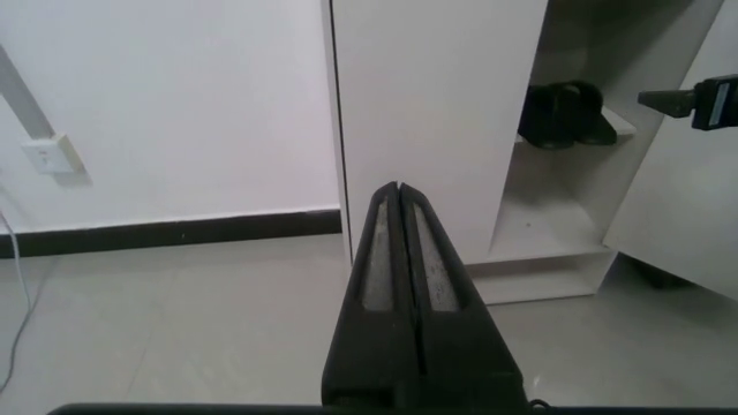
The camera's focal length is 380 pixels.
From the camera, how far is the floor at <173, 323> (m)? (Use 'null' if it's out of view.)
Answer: The camera is 0.594 meters from the floor at <173, 323>.
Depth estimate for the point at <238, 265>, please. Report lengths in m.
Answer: Looks like 0.671 meters.
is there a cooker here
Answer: no
